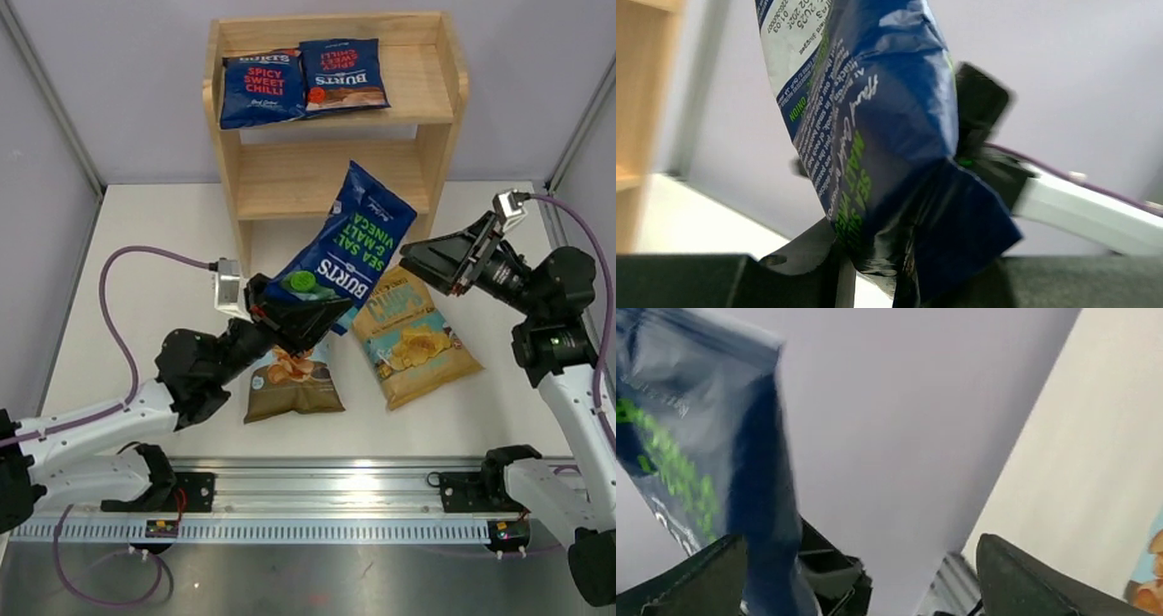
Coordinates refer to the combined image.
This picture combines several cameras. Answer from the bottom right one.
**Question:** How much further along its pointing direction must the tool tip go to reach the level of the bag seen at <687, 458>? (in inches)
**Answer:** approximately 1 in

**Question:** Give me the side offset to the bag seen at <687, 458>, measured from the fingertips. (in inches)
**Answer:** left by 2 in

